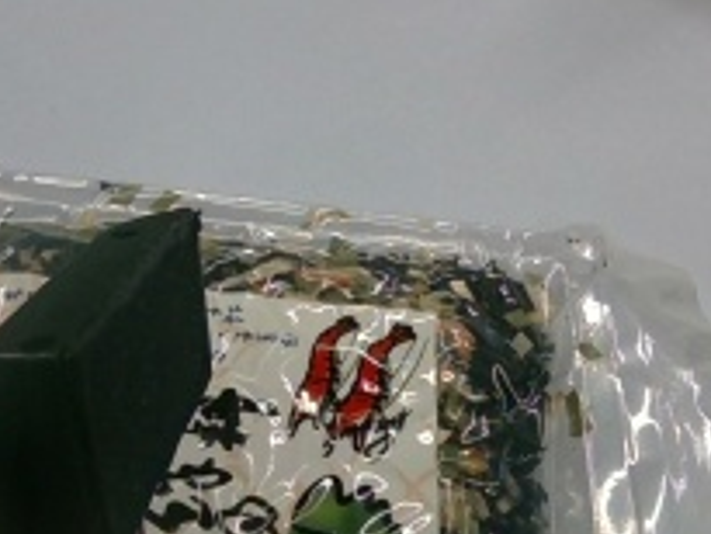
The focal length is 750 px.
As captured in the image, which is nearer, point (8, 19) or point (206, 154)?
point (206, 154)

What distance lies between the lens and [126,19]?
31.0 centimetres

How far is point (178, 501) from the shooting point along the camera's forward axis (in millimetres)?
167

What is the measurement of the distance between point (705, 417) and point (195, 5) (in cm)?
25.2

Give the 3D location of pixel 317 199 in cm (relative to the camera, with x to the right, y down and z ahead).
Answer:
(-1.2, -2.2, 25.2)

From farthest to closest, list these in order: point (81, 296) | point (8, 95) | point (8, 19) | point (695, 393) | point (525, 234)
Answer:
point (8, 19)
point (8, 95)
point (525, 234)
point (695, 393)
point (81, 296)

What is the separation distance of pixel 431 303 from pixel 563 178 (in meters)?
0.09

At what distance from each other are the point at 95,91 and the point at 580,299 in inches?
7.28

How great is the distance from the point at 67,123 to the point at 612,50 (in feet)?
0.73

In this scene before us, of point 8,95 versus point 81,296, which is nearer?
point 81,296

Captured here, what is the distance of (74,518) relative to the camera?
0.08 m

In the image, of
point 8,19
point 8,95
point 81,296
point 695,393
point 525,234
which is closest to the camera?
point 81,296

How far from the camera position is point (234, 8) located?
12.65 inches

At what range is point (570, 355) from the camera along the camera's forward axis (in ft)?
0.69

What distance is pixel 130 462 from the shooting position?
8.2 cm

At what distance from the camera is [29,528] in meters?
0.08

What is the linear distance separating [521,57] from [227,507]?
0.23 m

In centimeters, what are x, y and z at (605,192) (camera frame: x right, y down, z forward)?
(9.0, -2.7, 26.5)

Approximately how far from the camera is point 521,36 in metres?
0.33

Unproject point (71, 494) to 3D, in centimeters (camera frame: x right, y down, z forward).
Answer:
(-2.8, 2.3, 7.6)

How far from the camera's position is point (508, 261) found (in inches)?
9.07

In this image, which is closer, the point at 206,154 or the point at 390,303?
the point at 390,303

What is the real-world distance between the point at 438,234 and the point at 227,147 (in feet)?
0.27
